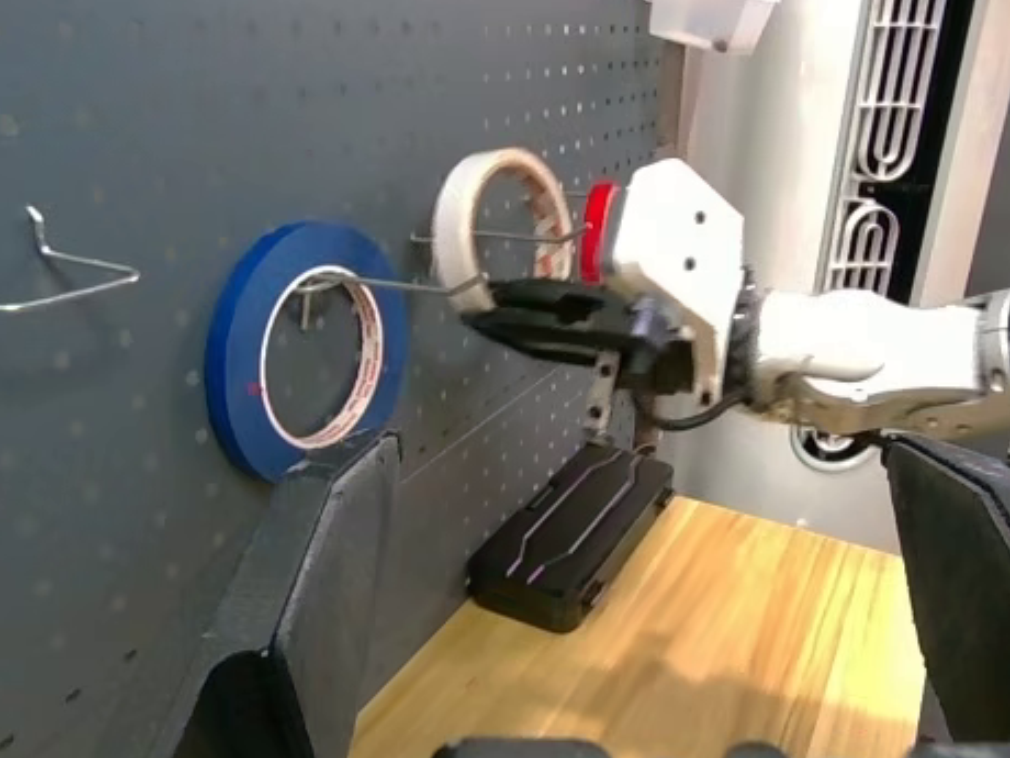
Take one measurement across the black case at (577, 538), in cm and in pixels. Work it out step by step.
Actual size: about 8.5 cm
Opposite edges: (530, 501), (619, 570)
Size in the image = sqrt((619 - 530)^2 + (570 - 501)^2) = 113 px
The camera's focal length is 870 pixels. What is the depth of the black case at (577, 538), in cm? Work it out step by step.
Depth = focal length * actual size / size in the image = 870 * 8.5 / 113 = 65.4 cm
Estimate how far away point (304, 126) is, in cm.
35.7
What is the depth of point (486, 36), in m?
0.467
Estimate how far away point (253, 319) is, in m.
0.336
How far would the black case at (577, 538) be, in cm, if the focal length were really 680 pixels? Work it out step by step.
Depth = focal length * actual size / size in the image = 680 * 8.5 / 113 = 51.2 cm
